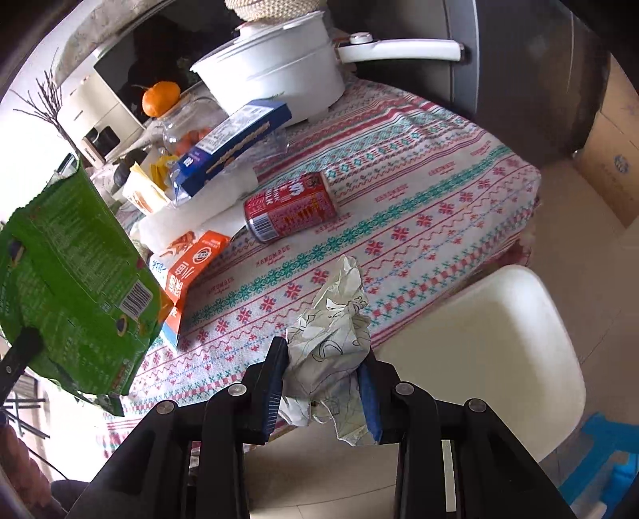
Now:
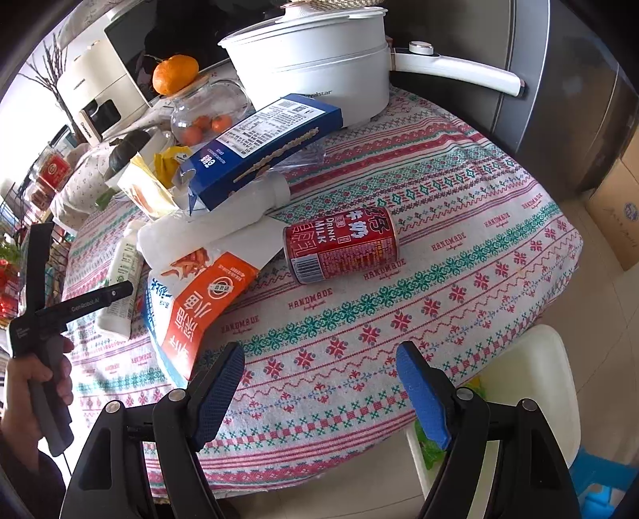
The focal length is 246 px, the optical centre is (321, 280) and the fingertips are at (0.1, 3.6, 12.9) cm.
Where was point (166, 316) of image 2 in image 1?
[162, 284]
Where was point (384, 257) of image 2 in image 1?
[321, 208]
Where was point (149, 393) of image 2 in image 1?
[150, 357]
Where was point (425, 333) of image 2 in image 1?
[370, 269]
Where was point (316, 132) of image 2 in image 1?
[268, 126]
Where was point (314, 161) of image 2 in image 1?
[279, 151]
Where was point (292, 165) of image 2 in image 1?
[263, 158]
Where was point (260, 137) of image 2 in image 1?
[224, 137]
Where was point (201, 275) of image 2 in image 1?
[189, 250]
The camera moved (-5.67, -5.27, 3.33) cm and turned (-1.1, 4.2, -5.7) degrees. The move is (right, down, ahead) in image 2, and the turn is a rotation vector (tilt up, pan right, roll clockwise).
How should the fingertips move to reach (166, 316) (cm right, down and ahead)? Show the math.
In image 1: (162, 284)
Lens distortion: too large to triangulate
Estimated depth ≈ 20.4 cm
Right of the camera ≈ -15.1 cm
Down from the camera ≈ 3.4 cm
From the fingertips = (right, down, depth) - fingertips = (-15.1, 3.4, 20.4) - (0.1, 3.6, 12.9) = (-15.2, -0.2, 7.5) cm
Would the fingertips close on that exact spot? no
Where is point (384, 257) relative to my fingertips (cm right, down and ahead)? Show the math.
In image 1: (321, 208)
Lens distortion: small
Corrected for the turn = (321, 208) rotated by (1.1, -4.2, 5.7) degrees = (310, 202)
Disparity in x = 310 - 384 = -74 px
Pixels from centre = 310 - 321 = -11 px
Depth = (focal length · move right - pixels from centre · move ahead) / disparity = (246 · (-5.67) - (-11) · 3.33) / (-74) = (-1394.82 - (-36.63)) / (-74) = -1358.19 / (-74) = 18.4 cm
Right of the camera ≈ 4.9 cm
Down from the camera ≈ -1.8 cm
From the fingertips = (right, down, depth) - fingertips = (4.9, -1.8, 18.4) - (0.1, 3.6, 12.9) = (4.8, -5.4, 5.5) cm
Would the fingertips close on that exact spot? no
